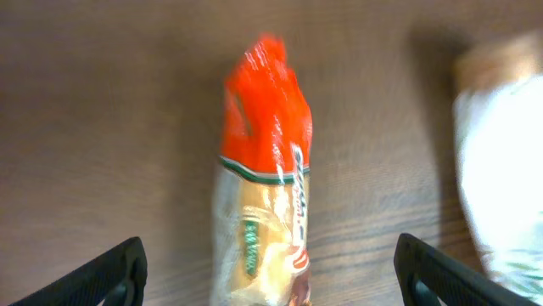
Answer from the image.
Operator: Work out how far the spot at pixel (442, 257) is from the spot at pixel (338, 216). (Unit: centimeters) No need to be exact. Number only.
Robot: 14
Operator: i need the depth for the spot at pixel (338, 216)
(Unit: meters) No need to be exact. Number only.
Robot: 0.21
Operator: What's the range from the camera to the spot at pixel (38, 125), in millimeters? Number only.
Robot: 192
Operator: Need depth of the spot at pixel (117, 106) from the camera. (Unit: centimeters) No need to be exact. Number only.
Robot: 20
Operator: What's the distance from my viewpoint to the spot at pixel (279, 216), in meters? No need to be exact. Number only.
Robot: 0.14
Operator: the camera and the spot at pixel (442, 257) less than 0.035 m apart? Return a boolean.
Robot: false
